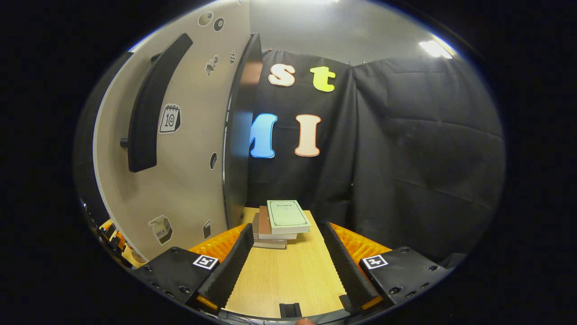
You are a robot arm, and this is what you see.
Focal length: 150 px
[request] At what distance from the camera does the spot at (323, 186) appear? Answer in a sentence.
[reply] In this image, the depth of the spot at (323, 186) is roughly 34.7 inches.
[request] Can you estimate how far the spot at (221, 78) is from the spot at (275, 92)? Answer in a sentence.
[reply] The distance from the spot at (275, 92) to the spot at (221, 78) is 23.7 inches.
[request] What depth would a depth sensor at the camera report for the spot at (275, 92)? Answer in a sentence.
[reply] The estimated depth of the spot at (275, 92) from the camera is 29.8 inches.
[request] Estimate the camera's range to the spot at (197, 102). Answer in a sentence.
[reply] Seen from the camera, the spot at (197, 102) lies at a depth of 6.9 inches.
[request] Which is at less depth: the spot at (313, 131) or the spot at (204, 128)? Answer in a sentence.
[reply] From the camera's viewpoint, the closer of the spot at (313, 131) and the spot at (204, 128) is the spot at (204, 128).
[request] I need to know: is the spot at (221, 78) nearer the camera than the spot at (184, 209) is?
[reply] no
